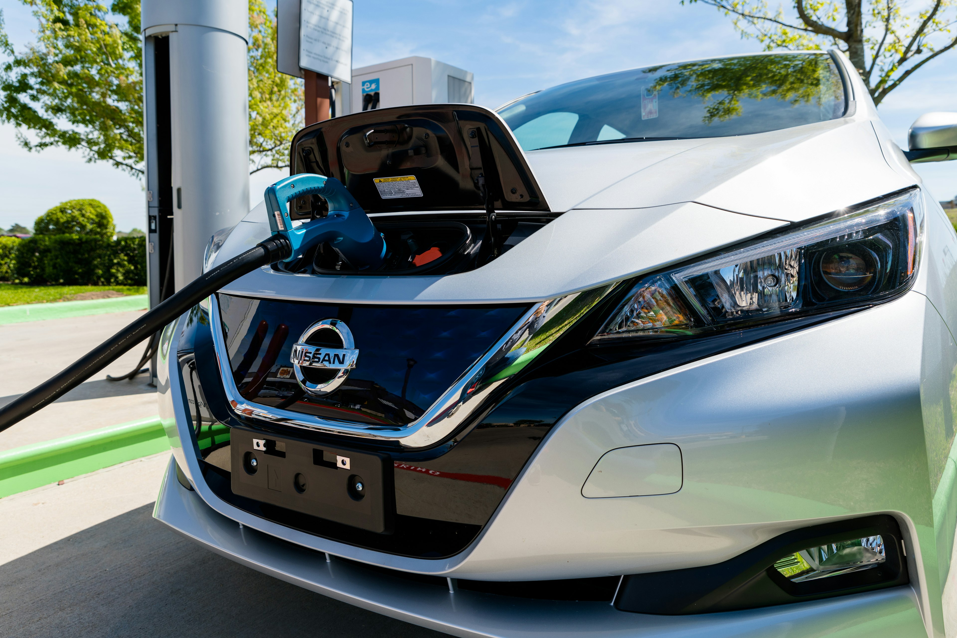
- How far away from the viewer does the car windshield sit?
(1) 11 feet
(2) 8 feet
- 2
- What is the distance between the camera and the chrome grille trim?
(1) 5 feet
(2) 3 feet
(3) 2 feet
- 1
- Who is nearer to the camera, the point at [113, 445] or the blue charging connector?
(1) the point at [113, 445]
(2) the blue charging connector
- 2
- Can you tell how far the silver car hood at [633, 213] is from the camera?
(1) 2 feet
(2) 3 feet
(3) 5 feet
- 3
